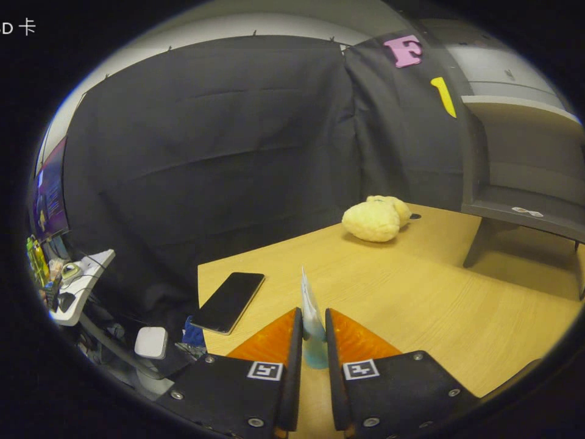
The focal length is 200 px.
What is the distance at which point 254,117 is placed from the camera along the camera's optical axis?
0.773m

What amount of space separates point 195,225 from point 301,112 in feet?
2.500

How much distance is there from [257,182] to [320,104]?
545mm

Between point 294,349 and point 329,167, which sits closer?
point 294,349

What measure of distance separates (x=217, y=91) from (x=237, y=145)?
343 mm

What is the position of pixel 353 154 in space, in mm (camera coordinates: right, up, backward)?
(300, 385, -940)

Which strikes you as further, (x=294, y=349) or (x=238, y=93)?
(x=238, y=93)

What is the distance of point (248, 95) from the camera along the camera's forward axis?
73.3 cm

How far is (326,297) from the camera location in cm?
28.1

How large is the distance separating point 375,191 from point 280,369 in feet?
3.097

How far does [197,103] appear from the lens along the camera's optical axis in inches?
26.59

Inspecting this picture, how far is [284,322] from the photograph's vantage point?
0.128m

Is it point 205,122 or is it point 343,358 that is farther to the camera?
point 205,122

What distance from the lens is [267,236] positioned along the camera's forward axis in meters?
0.915

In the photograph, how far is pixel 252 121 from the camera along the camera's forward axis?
2.544 feet

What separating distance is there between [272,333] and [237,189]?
0.791m

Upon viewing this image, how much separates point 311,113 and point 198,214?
73.6 cm

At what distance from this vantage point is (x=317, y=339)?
0.389ft

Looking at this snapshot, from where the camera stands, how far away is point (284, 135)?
83.0 cm

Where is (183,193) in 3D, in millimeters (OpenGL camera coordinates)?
(-474, 130, -765)

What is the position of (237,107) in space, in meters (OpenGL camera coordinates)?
(-0.263, 0.573, -0.736)
